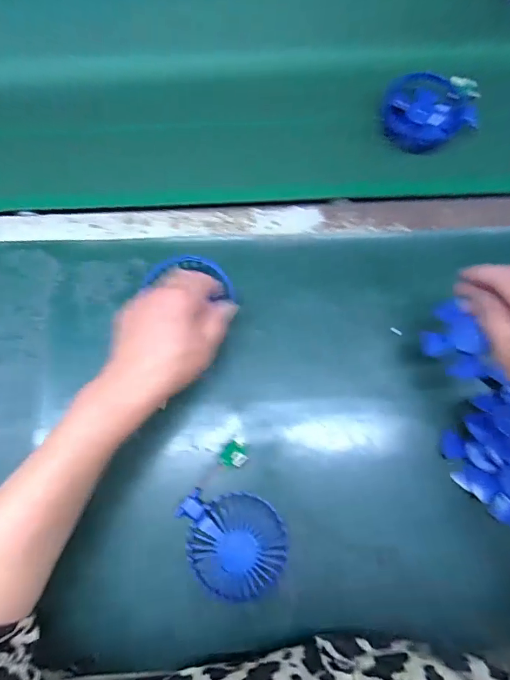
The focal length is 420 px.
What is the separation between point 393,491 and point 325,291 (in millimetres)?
204

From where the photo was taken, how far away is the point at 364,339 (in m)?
0.421

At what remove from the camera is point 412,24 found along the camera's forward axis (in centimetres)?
70.0

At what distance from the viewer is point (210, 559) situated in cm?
35.1

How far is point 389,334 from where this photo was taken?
0.424 m

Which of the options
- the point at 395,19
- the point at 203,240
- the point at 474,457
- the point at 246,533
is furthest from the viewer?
the point at 395,19

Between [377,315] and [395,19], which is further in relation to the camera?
[395,19]

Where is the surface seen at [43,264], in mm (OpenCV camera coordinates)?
(-218, -78, 434)

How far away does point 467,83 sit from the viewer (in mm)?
497

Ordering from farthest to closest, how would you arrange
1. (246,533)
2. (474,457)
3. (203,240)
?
(203,240) > (474,457) > (246,533)

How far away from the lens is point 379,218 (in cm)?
46.8

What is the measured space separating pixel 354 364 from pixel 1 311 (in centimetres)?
35.9

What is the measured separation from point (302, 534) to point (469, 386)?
208mm

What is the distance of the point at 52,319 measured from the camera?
16.76 inches

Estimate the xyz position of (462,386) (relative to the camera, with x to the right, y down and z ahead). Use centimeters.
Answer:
(19.6, 4.4, 39.8)

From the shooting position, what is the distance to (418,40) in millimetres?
705

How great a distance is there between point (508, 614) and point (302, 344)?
0.963 feet

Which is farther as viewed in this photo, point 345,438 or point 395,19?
point 395,19

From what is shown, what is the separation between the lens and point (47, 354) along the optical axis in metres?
0.420

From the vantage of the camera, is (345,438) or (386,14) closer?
(345,438)

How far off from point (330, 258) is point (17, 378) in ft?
1.109

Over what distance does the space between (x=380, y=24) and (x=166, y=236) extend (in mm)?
617

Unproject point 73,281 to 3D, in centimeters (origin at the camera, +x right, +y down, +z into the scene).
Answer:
(-18.8, -6.0, 43.5)
